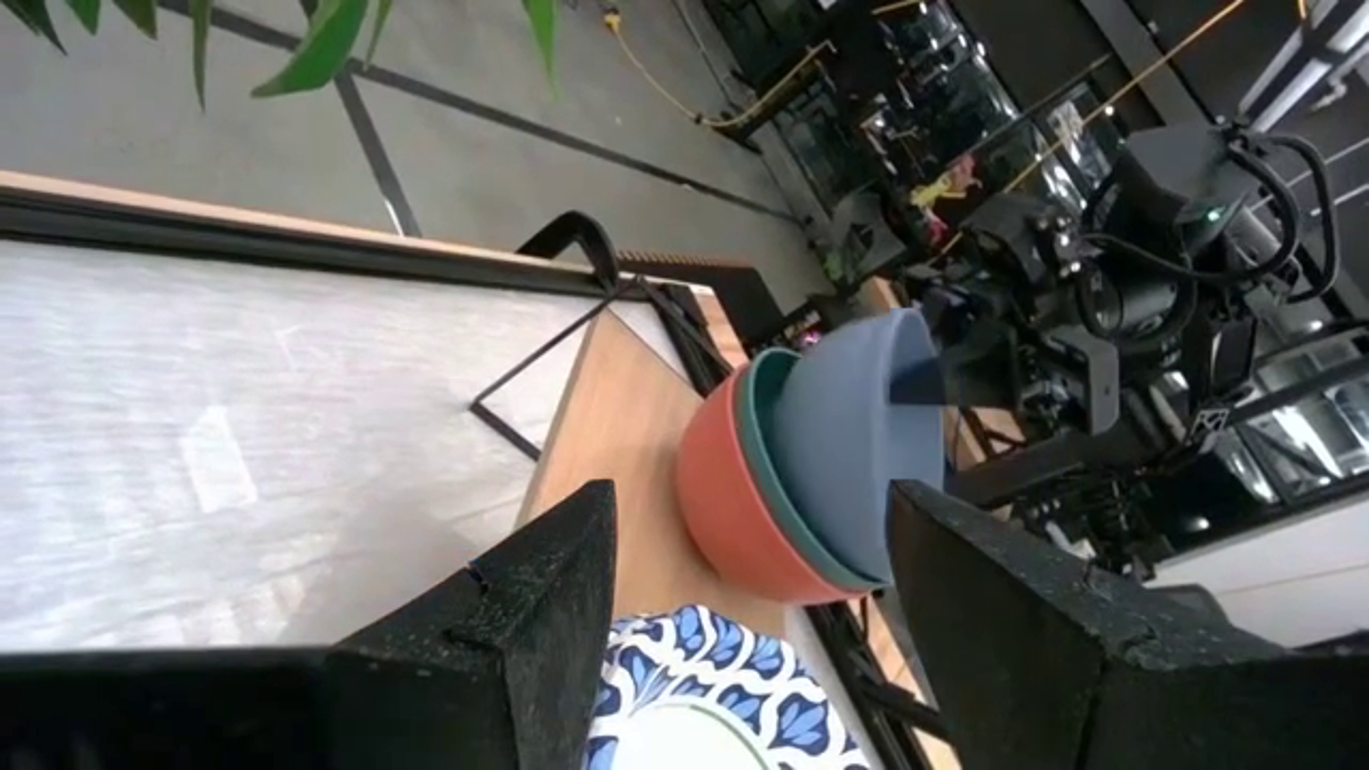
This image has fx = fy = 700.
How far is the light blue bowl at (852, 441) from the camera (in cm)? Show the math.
True size ~ 13.2 cm
Edge pixels: (844, 328), (873, 577)
Size in pixels = sqrt((873 - 844)**2 + (577 - 328)**2) = 251 px
Distance from the camera = focal length * true size / size in pixels = 700 * 13.2 / 251 = 36.8 cm
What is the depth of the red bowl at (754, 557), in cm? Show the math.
True size ~ 11.6 cm
Edge pixels: (696, 413), (793, 601)
Size in pixels = sqrt((793 - 696)**2 + (601 - 413)**2) = 212 px
Distance from the camera = focal length * true size / size in pixels = 700 * 11.6 / 212 = 38.3 cm
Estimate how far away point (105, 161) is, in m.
1.39
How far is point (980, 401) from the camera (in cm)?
40.4
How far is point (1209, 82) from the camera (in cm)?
375.9
